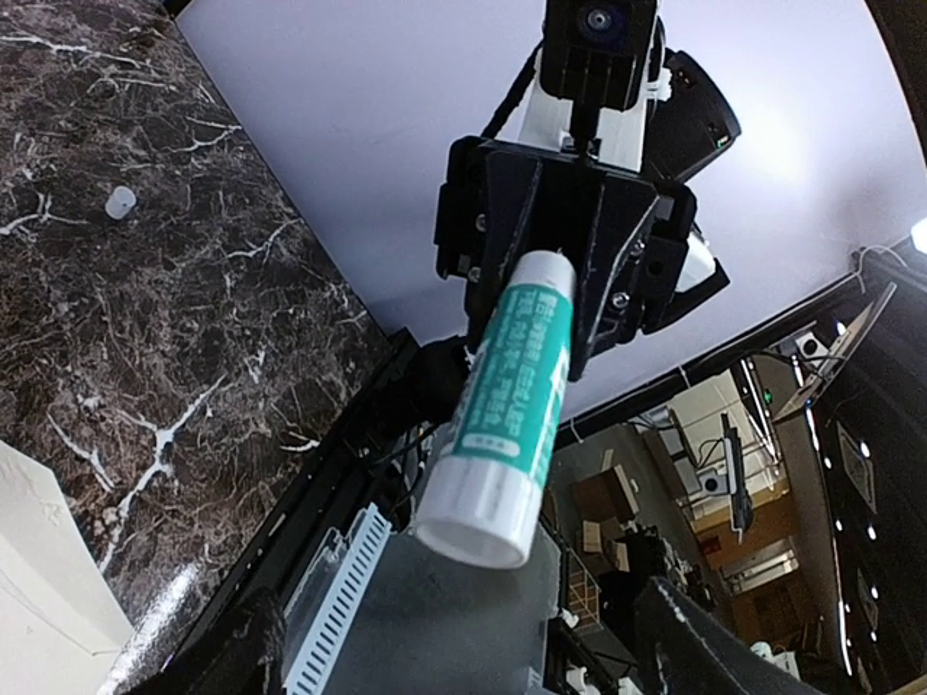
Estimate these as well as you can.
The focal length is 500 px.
Looking at the picture, what's the actual width of the glue stick seen at 481,500?
Roughly 21 millimeters.
which one closer to camera, the envelope seen at 65,629 or the glue stick seen at 481,500?
The glue stick.
